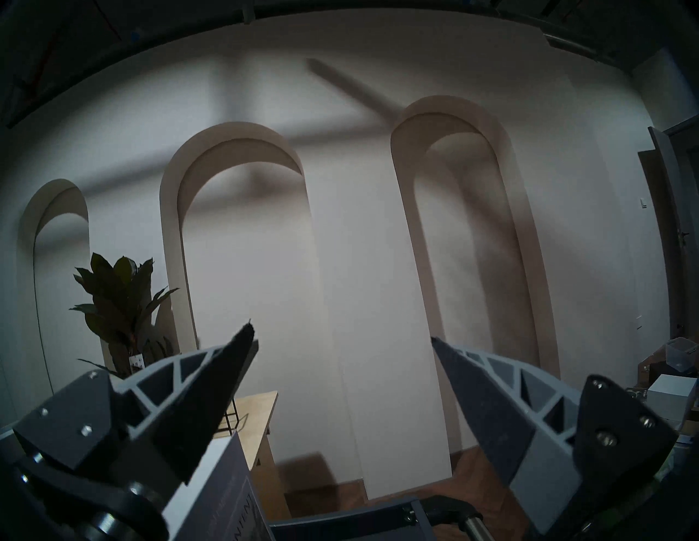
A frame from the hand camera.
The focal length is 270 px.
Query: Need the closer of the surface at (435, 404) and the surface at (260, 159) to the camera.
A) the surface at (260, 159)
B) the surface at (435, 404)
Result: B)
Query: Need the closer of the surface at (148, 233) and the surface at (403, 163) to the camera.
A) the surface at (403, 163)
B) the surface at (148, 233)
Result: B)
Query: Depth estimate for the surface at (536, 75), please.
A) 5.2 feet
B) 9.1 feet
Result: A)
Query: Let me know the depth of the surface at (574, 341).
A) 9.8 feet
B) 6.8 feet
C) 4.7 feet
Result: C)
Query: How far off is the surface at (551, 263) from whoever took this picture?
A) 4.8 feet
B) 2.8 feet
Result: A)
